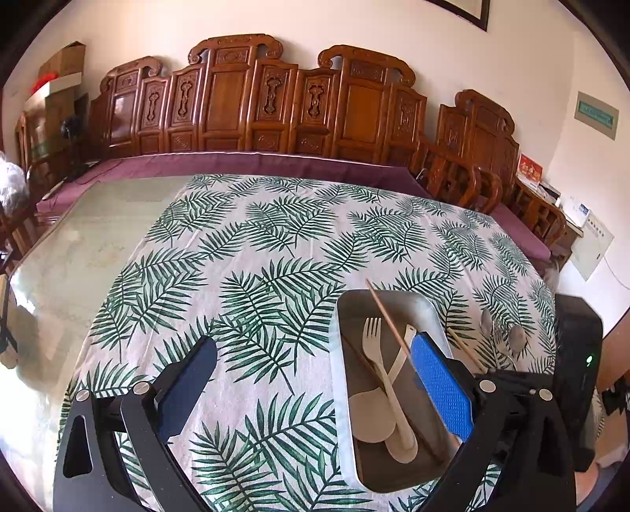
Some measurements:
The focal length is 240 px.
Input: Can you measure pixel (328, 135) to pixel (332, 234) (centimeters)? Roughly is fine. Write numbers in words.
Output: Eighty-nine centimetres.
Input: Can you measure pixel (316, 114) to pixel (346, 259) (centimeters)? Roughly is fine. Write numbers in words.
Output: One hundred centimetres.
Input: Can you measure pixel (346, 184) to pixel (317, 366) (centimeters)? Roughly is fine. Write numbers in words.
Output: Forty-nine centimetres.
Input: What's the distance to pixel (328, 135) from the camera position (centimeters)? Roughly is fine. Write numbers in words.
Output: One hundred nine centimetres.
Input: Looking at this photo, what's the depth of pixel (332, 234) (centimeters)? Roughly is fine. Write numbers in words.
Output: Forty-three centimetres.
